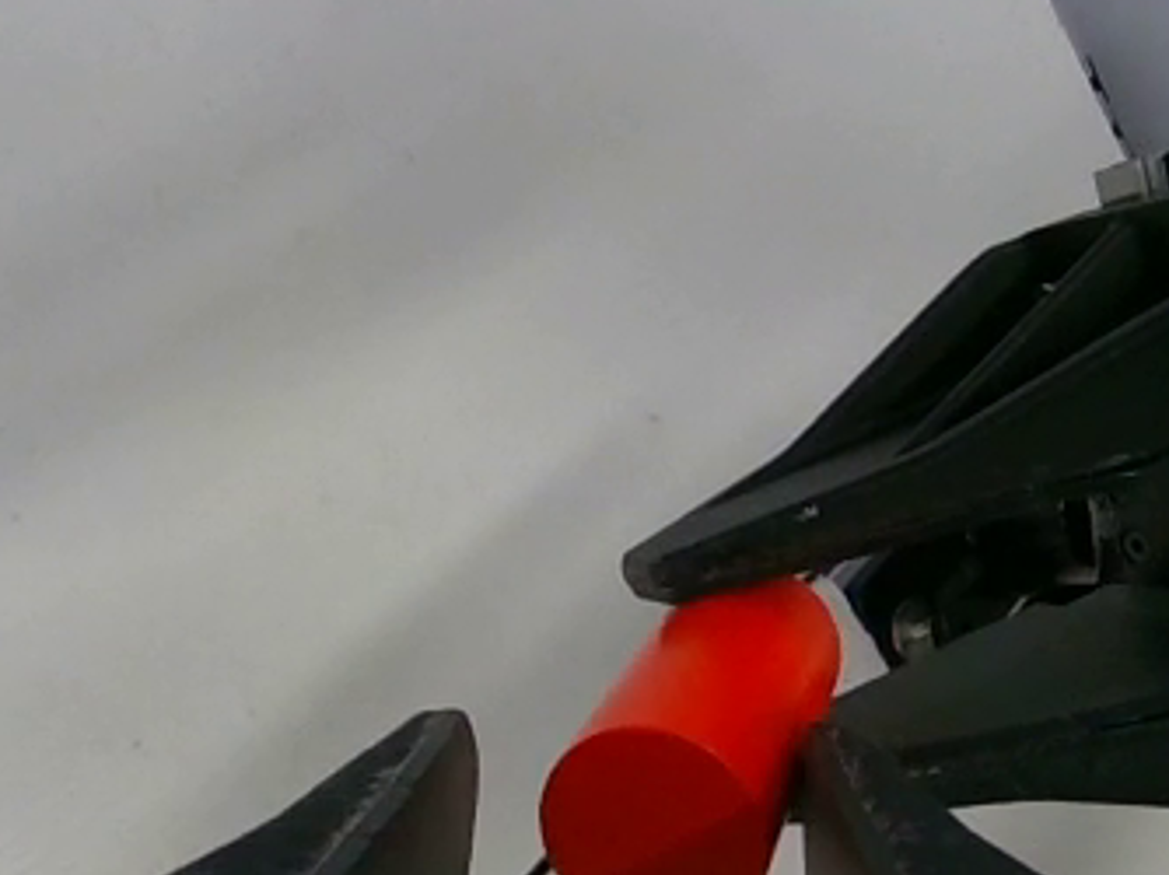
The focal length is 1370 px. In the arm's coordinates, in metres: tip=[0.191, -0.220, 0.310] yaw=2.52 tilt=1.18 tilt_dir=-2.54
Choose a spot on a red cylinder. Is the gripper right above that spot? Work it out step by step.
Red cylinder: at (687, 761)
Going straight down, the gripper lands at: (639, 744)
Offset right in the image: about -0.008 m (as if seen from straight overhead; perspective puts the point's pixel right of the landing spot)
Offset up in the image: about -0.003 m
Image right, in the arm's axes = (cos(yaw), sin(yaw)) = (cos(2.52), sin(2.52)) = (-0.813, 0.582)
Image up, in the arm's axes = (-sin(yaw), cos(yaw)) = (-0.582, -0.813)
Move = offset right * image right + offset up * image up = -0.008 * (-0.813, 0.582) + (-0.003) * (-0.582, -0.813) = (0.008, -0.002) m
Goal = tip + move = (0.191, -0.220) + (0.008, -0.002) = (0.199, -0.222) m
Distance to move = sqrt(0.008^2 + (-0.002)^2) = 0.008 m
Lined up (within 0.02 m)? 0.008 < 0.02, so yes
